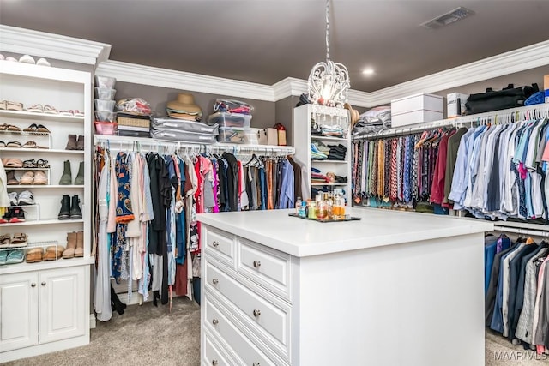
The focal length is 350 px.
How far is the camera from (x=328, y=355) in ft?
4.20

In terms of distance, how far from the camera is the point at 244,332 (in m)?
1.60

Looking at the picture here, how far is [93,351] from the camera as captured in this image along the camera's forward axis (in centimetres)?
259

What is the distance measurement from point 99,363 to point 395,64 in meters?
3.69

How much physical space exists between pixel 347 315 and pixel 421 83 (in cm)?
355

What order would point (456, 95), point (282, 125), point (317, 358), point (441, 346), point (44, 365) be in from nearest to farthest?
1. point (317, 358)
2. point (441, 346)
3. point (44, 365)
4. point (456, 95)
5. point (282, 125)

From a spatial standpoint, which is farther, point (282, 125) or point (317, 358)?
point (282, 125)

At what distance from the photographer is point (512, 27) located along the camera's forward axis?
106 inches

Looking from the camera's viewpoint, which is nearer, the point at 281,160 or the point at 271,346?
the point at 271,346

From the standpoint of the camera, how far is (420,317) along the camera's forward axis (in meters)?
1.51

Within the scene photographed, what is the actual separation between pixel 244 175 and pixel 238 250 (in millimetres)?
2044

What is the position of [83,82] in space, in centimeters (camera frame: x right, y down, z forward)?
(-152, -80, 277)

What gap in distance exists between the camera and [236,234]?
65.3 inches

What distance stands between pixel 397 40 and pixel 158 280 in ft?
9.93

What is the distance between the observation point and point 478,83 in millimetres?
3623

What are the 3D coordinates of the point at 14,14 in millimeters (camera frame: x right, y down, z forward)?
(-1855, -1204, 2479)

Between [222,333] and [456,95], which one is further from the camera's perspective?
[456,95]

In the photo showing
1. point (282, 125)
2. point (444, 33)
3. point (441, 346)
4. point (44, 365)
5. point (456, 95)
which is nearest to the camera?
point (441, 346)

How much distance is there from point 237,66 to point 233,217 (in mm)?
2085

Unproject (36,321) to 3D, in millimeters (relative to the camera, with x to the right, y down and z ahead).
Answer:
(-1733, 1012, 2533)

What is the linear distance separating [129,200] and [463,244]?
258 centimetres

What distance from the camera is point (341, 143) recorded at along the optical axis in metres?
4.51

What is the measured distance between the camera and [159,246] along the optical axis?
125 inches
